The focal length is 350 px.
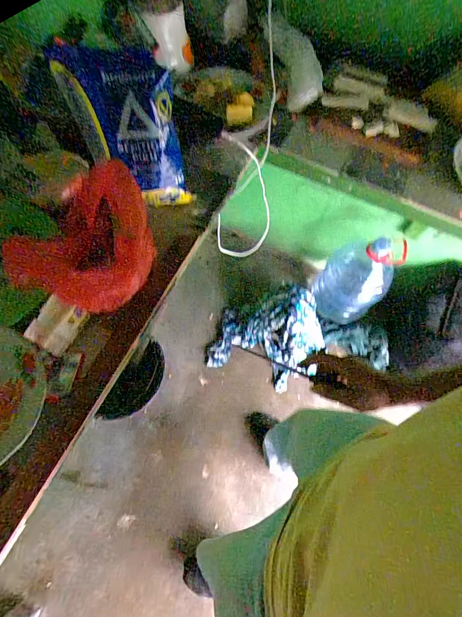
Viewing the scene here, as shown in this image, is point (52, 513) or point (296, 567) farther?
point (52, 513)

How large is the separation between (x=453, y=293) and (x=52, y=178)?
4.318 feet

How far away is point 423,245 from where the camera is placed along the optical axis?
1.201 meters

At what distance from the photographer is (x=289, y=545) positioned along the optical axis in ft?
1.458

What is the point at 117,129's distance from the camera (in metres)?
0.524

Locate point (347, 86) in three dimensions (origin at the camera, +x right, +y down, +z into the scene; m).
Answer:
(0.263, -0.501, 0.783)

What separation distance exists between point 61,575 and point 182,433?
552mm

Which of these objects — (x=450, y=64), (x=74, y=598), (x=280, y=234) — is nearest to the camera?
(x=450, y=64)

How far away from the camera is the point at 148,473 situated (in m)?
1.229

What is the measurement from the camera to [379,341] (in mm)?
1386

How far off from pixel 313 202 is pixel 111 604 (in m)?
1.479

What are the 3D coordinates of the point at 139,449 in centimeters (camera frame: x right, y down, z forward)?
(-32.8, 50.5, 124.5)

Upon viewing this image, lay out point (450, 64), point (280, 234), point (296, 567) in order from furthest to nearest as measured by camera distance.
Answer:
point (280, 234), point (450, 64), point (296, 567)

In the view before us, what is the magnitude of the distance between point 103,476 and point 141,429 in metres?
0.192

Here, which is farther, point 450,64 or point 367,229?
point 367,229

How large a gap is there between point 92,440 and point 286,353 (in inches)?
30.68

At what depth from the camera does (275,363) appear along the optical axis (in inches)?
54.86

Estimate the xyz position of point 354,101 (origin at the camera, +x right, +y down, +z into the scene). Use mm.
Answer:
(292, -489, 819)

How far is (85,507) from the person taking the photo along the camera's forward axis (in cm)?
117.6

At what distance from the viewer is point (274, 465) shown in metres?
1.167

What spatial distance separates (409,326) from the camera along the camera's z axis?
133.0 centimetres

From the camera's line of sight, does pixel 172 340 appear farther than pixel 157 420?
Yes

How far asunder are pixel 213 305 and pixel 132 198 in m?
0.918
